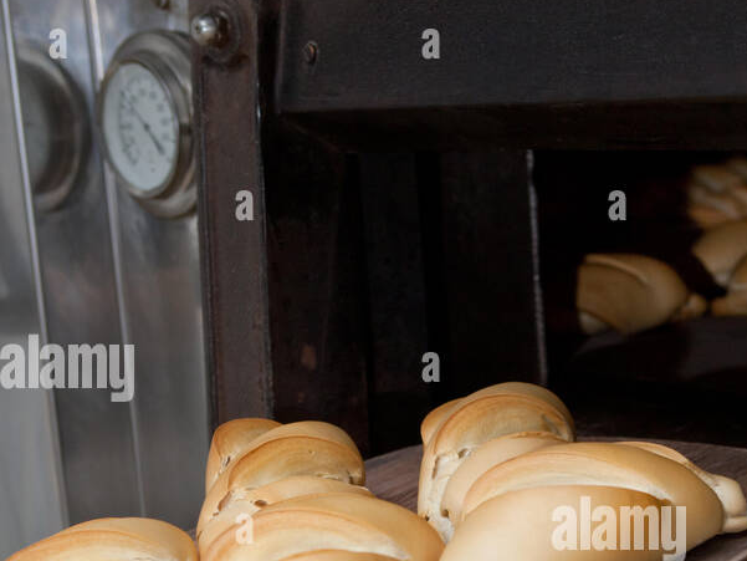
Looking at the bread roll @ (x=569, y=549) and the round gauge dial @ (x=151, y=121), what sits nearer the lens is the bread roll.
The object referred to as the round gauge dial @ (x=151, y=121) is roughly 11.5 cm long.
